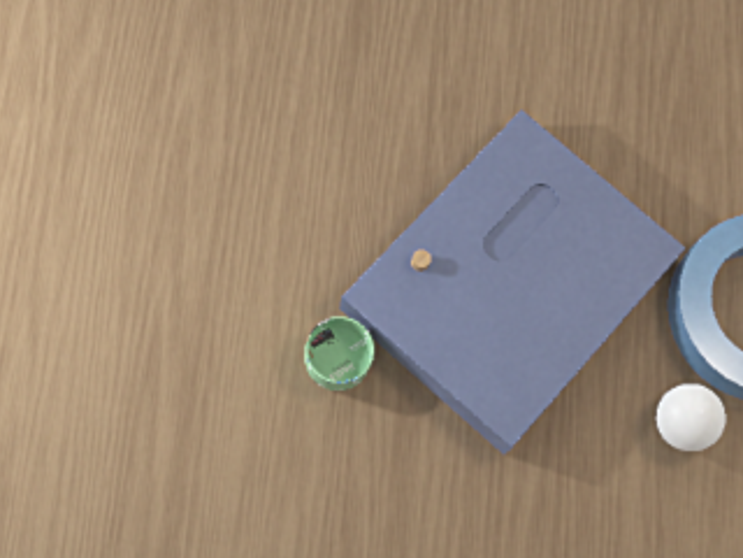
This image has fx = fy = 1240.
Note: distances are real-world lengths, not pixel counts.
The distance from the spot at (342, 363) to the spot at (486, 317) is 3.5 in.
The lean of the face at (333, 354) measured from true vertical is 90 deg.
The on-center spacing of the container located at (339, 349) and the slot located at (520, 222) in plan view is 5.4 in.
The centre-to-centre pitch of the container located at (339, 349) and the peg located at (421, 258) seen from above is 2.8 in.
